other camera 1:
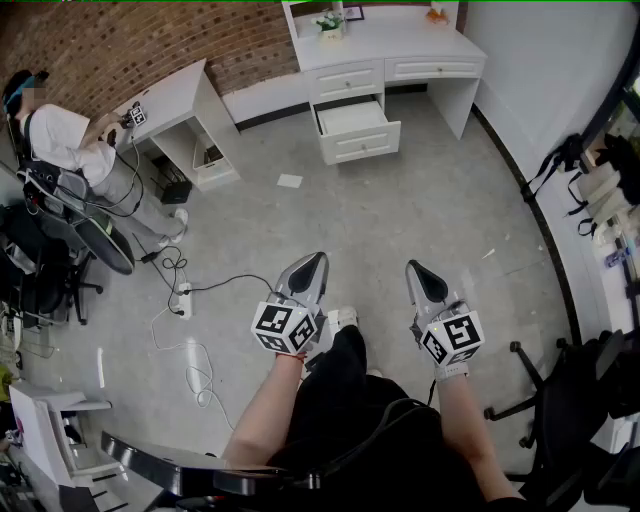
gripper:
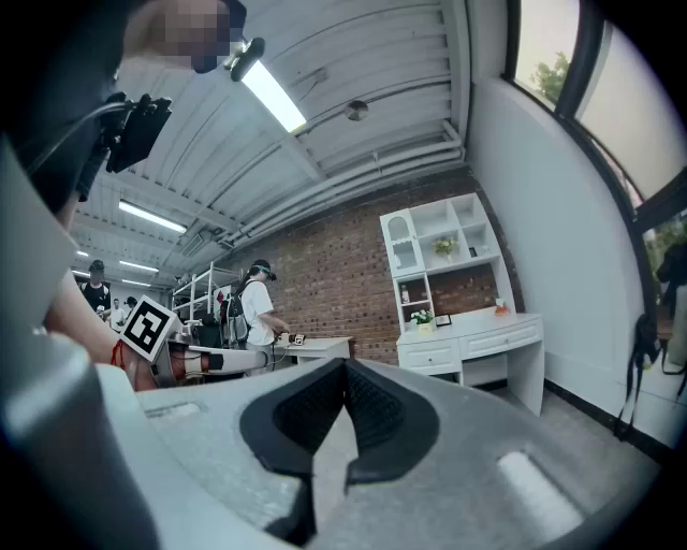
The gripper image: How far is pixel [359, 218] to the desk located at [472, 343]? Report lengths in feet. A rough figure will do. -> 6 ft
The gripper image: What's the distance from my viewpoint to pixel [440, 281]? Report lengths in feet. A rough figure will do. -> 5 ft
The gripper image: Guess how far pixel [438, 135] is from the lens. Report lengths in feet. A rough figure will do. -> 5 ft
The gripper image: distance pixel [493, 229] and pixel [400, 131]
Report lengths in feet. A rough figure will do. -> 5 ft
